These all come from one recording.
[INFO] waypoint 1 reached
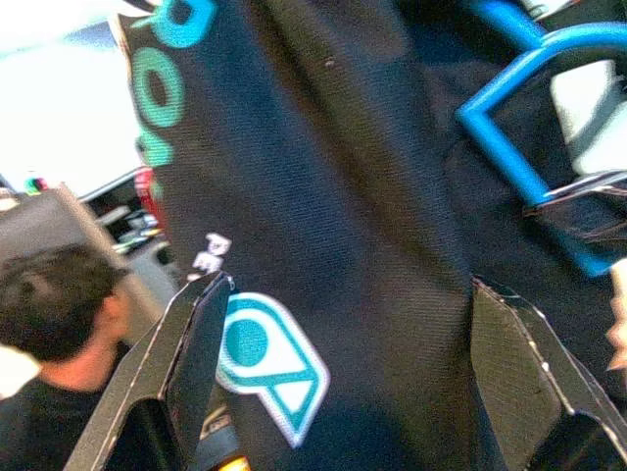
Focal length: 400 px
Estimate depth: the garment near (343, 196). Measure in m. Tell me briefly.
Estimated at 0.101 metres.
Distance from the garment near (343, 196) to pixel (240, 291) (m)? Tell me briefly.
Approximately 0.040 metres.
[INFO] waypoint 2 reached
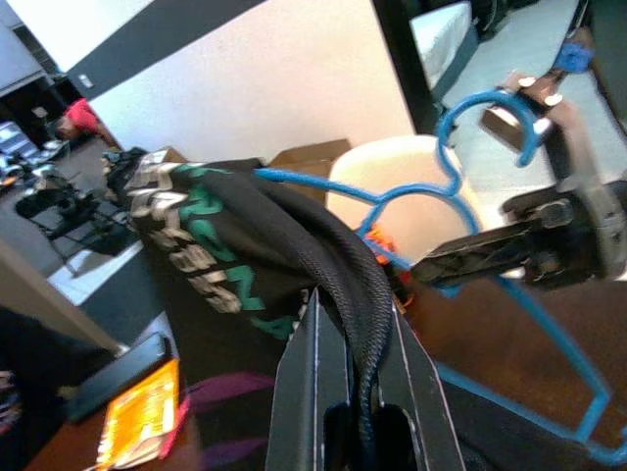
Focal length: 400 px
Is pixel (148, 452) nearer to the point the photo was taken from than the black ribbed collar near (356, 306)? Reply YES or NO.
NO
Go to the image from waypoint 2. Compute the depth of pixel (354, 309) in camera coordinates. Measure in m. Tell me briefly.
Roughly 0.079 metres from the viewpoint.
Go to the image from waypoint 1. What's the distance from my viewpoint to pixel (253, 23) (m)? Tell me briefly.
Depth: 0.096 metres.
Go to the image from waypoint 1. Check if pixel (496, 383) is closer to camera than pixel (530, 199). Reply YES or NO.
YES
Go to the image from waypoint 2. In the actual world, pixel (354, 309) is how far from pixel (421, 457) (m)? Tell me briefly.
About 0.028 metres apart.
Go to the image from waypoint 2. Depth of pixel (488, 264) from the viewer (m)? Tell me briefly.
About 0.231 metres from the camera.
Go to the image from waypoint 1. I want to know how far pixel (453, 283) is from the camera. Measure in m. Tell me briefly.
Roughly 0.097 metres.
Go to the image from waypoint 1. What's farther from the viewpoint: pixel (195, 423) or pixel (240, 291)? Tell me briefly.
That would be pixel (240, 291).
